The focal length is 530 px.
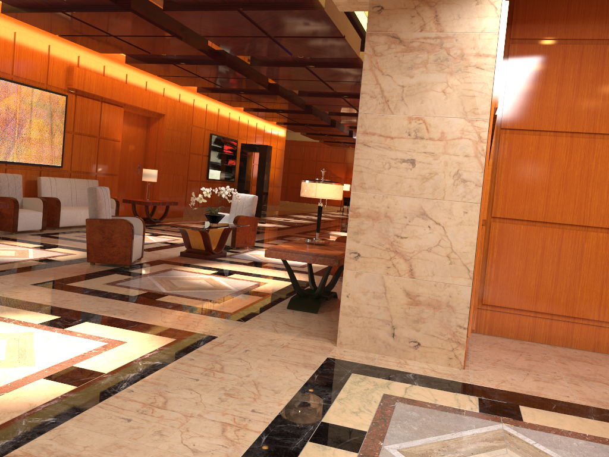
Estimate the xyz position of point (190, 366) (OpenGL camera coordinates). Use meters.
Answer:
(-0.73, -1.01, -3.36)

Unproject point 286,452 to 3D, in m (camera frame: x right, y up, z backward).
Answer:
(-0.08, -1.11, -2.39)

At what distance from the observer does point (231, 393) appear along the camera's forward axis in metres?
3.00

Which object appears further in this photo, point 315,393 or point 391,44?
point 391,44

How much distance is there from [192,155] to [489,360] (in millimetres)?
12731

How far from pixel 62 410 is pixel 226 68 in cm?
814

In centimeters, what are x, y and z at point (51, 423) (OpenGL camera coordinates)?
(-118, -101, -246)

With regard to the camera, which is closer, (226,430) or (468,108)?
(226,430)

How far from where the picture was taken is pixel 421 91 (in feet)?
12.6

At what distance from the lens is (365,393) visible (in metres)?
3.18

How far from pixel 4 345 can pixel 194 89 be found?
12732 millimetres

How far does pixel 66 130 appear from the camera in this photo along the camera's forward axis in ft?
34.9

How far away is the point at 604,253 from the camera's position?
4.52 m

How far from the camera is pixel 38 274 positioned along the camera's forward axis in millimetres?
5688

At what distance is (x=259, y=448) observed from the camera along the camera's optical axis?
2.40m

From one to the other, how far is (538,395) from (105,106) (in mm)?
10745

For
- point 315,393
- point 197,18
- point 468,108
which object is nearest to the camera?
point 315,393

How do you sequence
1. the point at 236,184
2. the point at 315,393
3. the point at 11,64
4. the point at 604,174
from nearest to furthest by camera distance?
the point at 315,393 → the point at 604,174 → the point at 11,64 → the point at 236,184

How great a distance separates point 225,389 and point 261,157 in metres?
15.4

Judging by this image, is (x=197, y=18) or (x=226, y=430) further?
(x=197, y=18)

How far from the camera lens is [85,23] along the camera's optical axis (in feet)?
25.3

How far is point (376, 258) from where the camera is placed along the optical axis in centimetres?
397

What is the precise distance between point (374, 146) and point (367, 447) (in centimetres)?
217
